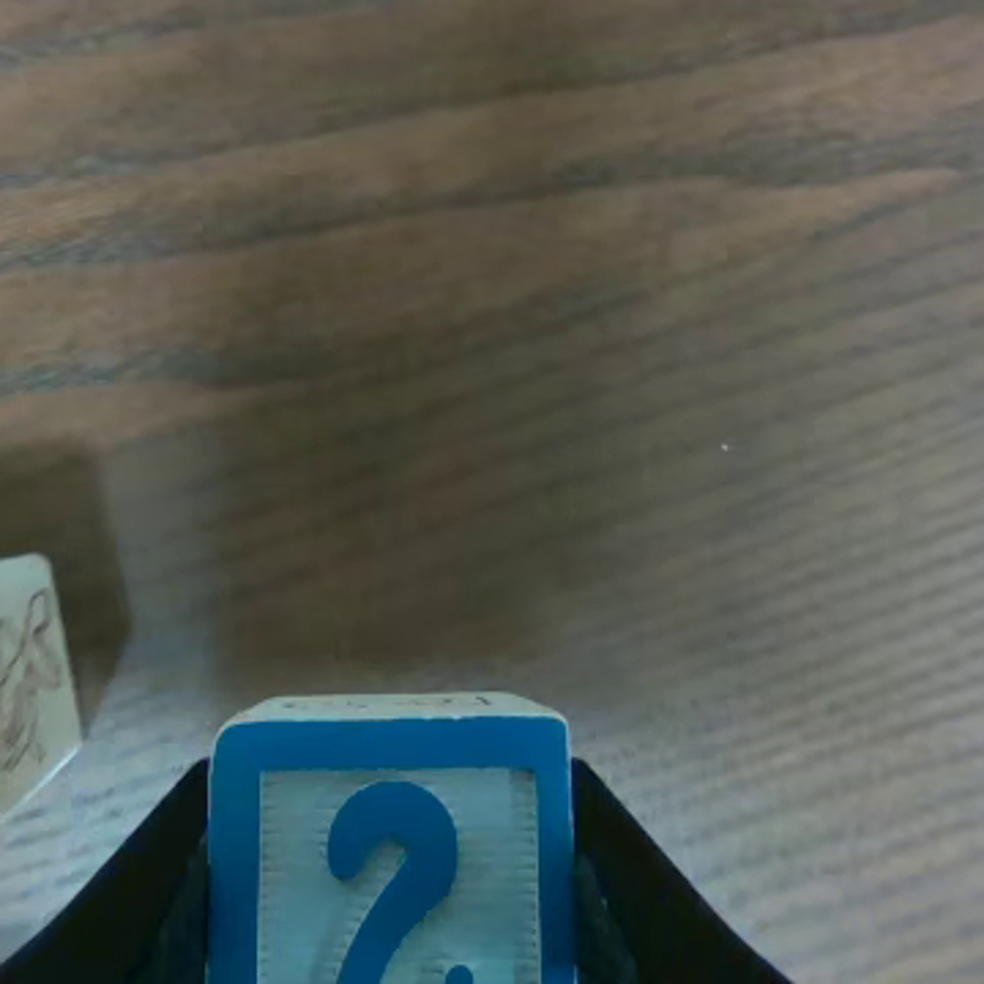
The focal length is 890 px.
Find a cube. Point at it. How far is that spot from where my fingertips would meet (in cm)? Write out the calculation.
Where the fingertips would meet: pixel (374, 807), depth ≈ 9.5 cm
Cube: pixel (386, 796), depth ≈ 7.2 cm
Ahead = object depth - fingertip depth = 7.2 - 9.5 = -2.3 cm
Right of the fingertips ≈ 0.1 cm
Down from the fingertips ≈ -0.9 cm
Straight-line distance = sqrt(ahead^2 + right^2 + down^2) = sqrt((-2.3)^2 + 0.1^2 + (-0.9)^2) = 2.5 cm
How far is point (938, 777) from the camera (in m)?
0.131
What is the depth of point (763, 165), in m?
0.129
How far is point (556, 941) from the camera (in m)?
0.072
